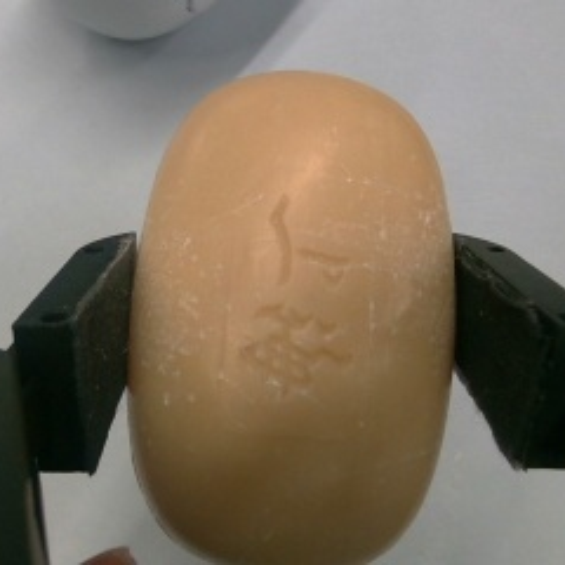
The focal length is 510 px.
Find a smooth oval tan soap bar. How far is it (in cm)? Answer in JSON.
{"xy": [288, 370], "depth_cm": 7.5}
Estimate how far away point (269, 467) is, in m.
0.075
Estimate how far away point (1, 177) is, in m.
0.196
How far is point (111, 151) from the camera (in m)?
0.199
